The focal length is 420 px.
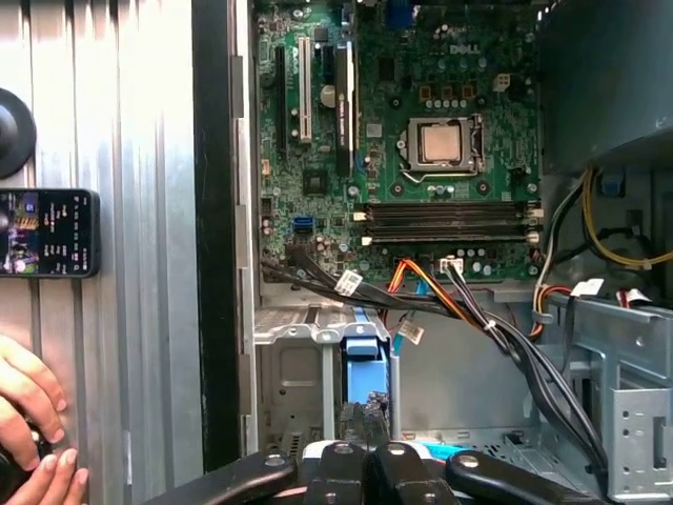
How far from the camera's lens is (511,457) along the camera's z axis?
1.151 feet

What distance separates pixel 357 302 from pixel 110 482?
0.298 m

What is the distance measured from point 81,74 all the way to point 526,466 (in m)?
0.512

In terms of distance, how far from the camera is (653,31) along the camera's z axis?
23.9 cm

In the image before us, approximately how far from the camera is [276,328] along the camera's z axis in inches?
9.49

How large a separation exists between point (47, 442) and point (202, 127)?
336 mm

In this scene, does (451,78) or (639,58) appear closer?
(639,58)

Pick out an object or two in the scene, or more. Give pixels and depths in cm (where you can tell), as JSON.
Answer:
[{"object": "cables", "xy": [472, 315]}, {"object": "disk", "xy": [365, 354], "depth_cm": 22.0}, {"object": "board", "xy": [420, 137], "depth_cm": 35.7}]

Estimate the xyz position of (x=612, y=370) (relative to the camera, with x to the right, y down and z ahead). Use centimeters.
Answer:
(18.1, 7.4, 26.9)

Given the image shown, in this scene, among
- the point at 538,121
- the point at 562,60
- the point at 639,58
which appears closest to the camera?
the point at 639,58

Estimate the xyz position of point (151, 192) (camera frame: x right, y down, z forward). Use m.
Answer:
(-0.168, -0.059, 0.377)

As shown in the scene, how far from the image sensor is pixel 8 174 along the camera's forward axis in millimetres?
373

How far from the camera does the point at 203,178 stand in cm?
20.4

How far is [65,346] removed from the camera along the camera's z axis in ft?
1.244

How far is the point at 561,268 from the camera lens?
372 mm

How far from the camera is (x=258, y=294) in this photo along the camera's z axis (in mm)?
351

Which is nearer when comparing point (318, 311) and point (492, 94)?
point (318, 311)

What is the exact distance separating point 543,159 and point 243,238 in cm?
29.1
